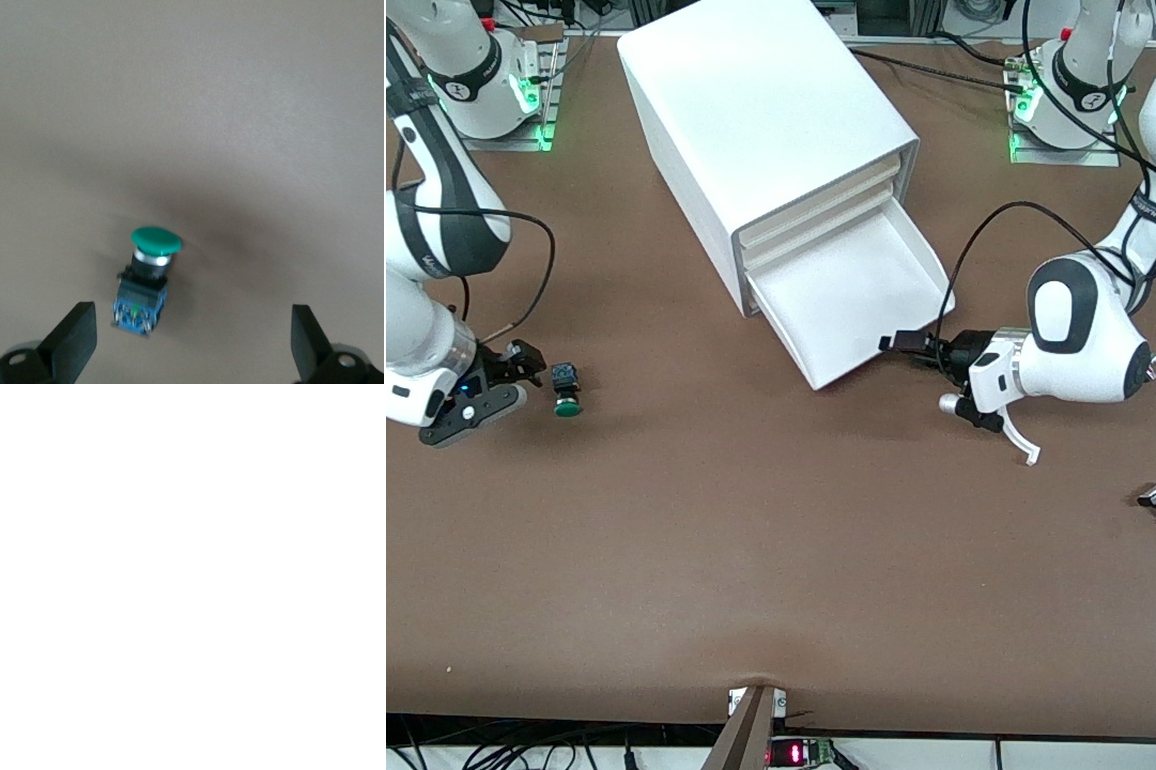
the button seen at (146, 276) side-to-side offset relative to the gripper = Left 0.043 metres.
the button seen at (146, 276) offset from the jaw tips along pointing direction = 0.085 metres.
